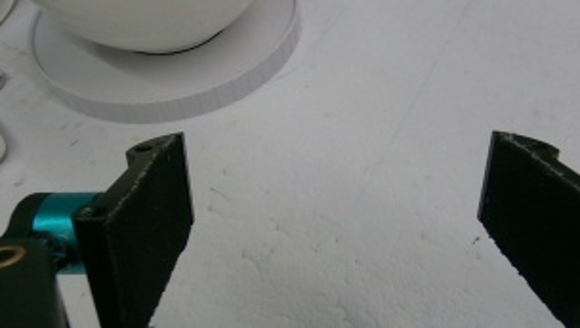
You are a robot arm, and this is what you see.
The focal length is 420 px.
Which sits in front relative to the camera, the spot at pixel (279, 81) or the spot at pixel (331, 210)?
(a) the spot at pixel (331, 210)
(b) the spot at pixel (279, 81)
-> (a) the spot at pixel (331, 210)
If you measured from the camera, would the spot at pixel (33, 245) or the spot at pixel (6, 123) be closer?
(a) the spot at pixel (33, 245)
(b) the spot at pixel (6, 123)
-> (a) the spot at pixel (33, 245)
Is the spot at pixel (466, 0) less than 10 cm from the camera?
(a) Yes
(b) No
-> (b) No
